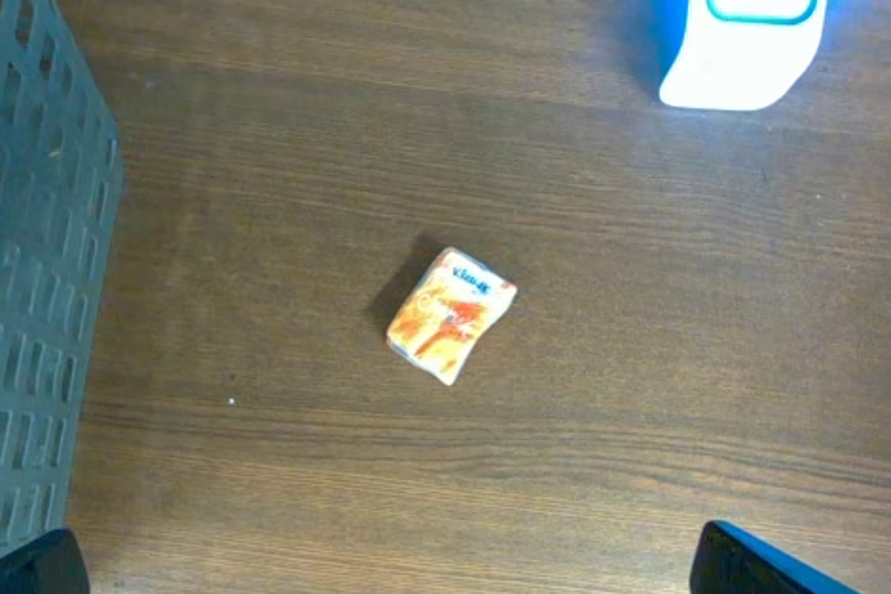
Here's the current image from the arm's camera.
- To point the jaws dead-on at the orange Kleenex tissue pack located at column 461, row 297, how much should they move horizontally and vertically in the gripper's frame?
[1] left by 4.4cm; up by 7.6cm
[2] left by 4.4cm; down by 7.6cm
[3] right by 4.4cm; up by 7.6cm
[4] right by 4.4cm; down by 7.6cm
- 4
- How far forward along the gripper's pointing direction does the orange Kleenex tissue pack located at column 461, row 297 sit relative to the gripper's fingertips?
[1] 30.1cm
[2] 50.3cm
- 1
